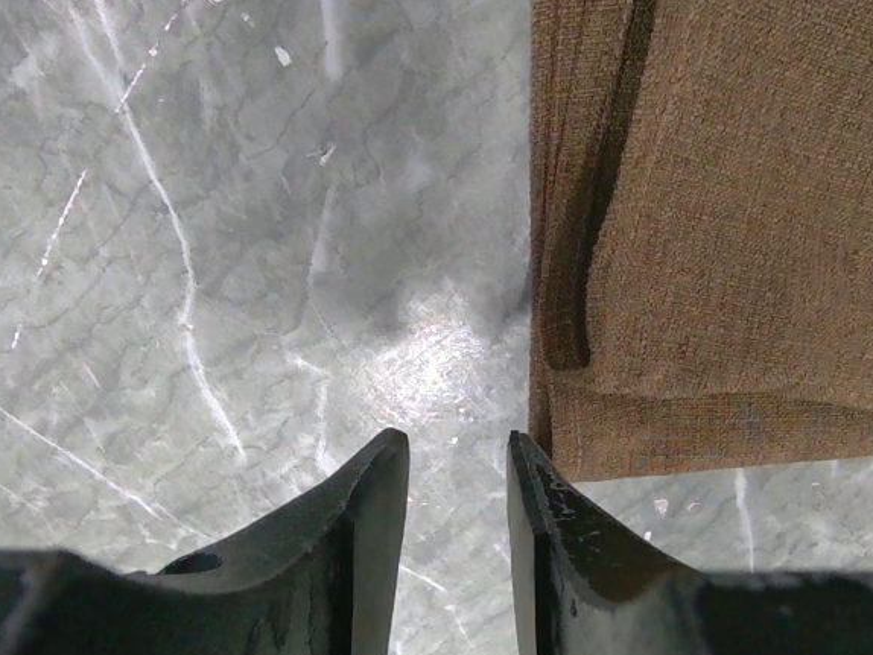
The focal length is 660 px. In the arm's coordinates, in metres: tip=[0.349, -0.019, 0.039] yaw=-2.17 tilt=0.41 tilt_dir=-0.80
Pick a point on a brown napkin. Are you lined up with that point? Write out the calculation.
Brown napkin: pixel (831, 167)
Where the gripper would land: (450, 378)
Error right in the image ≈ 0.090 m
Error up in the image ≈ 0.056 m
Image right, in the arm's axes = (cos(yaw), sin(yaw)) = (cos(-2.17), sin(-2.17)) = (-0.564, -0.826)
Image up, in the arm's axes = (-sin(yaw), cos(yaw)) = (0.826, -0.564)
Move = error right × image right + error up × image up = 0.090 × (-0.564, -0.826) + 0.056 × (0.826, -0.564) = (-0.005, -0.106) m
Target = tip + move = (0.349, -0.019) + (-0.005, -0.106) = (0.344, -0.125) m
Distance to move = √((-0.005)² + (-0.106)²) = 0.106 m
Lined up (within 0.02 m)? 0.106 ≥ 0.02, so no
